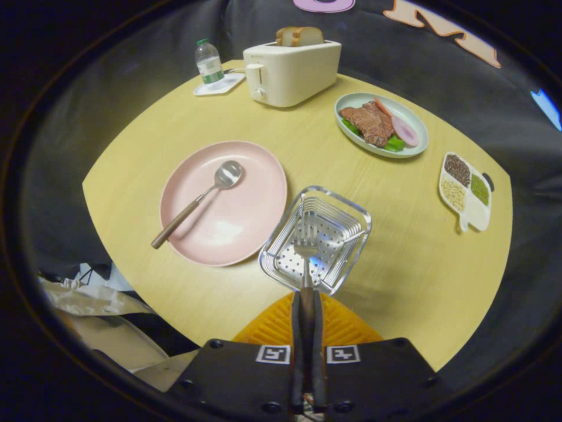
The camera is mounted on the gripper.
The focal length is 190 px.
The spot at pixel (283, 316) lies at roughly 10.0 centimeters from the camera.
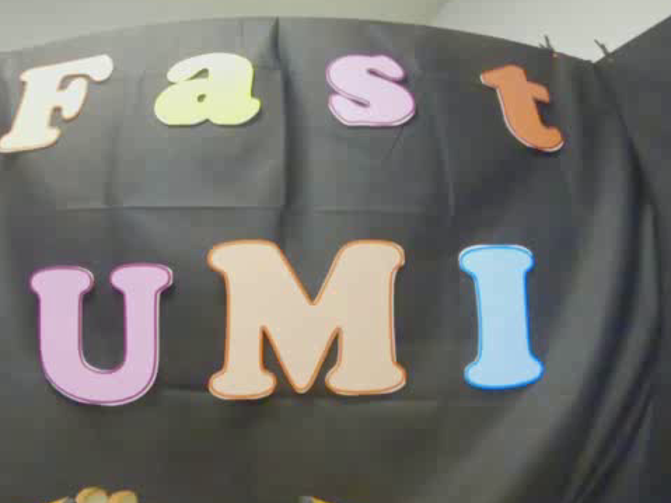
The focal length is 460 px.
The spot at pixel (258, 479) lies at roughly 70.2 centimeters from the camera.
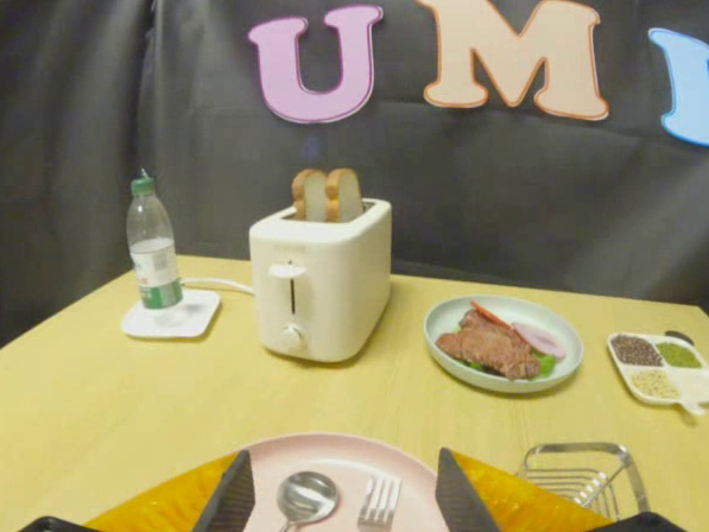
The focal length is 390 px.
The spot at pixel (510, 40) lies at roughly 56.8 centimeters from the camera.
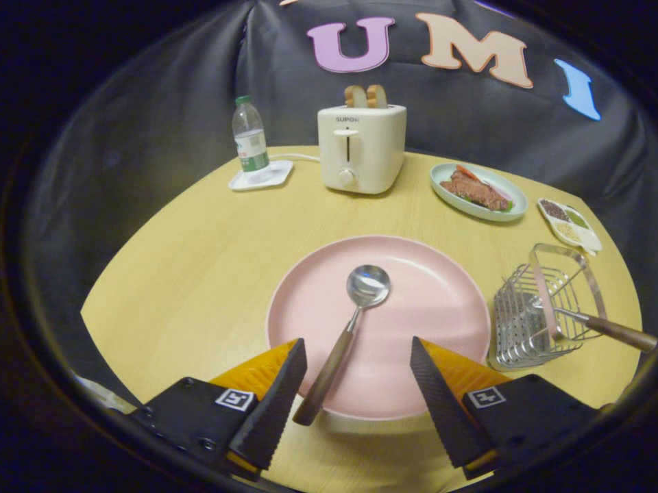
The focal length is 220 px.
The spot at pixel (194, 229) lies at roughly 36.7 centimeters from the camera.
